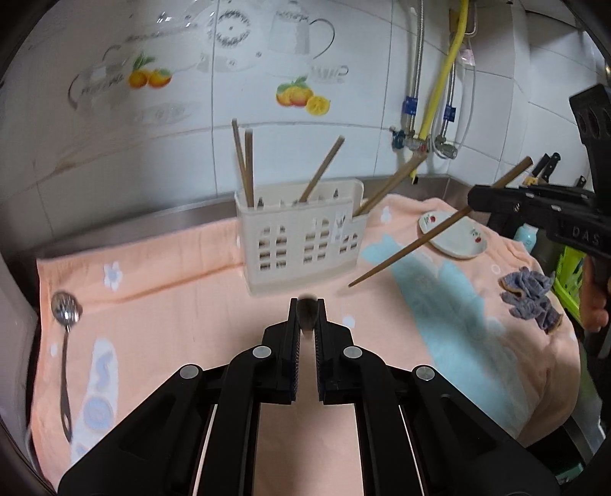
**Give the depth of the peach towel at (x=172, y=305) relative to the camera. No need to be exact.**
roughly 30 centimetres

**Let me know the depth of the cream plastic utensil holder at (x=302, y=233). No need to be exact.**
roughly 30 centimetres

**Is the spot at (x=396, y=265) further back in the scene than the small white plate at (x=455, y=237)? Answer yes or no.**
no

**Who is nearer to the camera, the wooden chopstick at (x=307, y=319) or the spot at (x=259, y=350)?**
the spot at (x=259, y=350)

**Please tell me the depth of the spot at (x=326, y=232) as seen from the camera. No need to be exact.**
roughly 32 centimetres

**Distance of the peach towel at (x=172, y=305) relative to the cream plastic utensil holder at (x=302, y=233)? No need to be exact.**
roughly 22 centimetres

